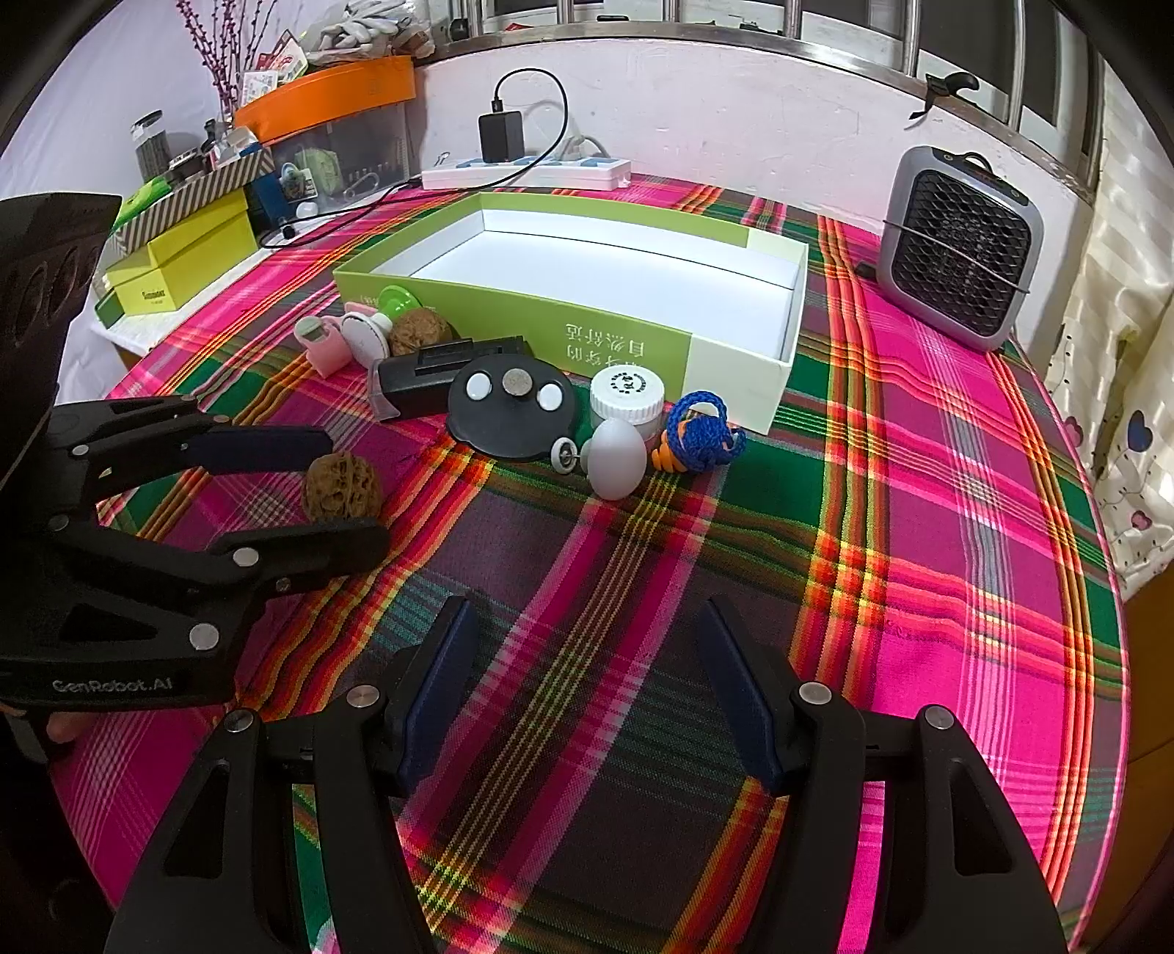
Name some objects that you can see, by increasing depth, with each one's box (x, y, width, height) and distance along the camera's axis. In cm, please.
1. white egg: [587, 418, 61, 82], 13.5 cm
2. blue rope bundle: [666, 391, 80, 82], 14.3 cm
3. white round bottle: [590, 364, 75, 83], 15.5 cm
4. black round plastic device: [447, 354, 130, 106], 15.5 cm
5. black plastic box: [376, 336, 153, 82], 16.4 cm
6. green white cardboard box: [335, 192, 474, 241], 22.9 cm
7. white power strip: [421, 156, 210, 35], 38.5 cm
8. black power adapter: [478, 95, 47, 68], 39.1 cm

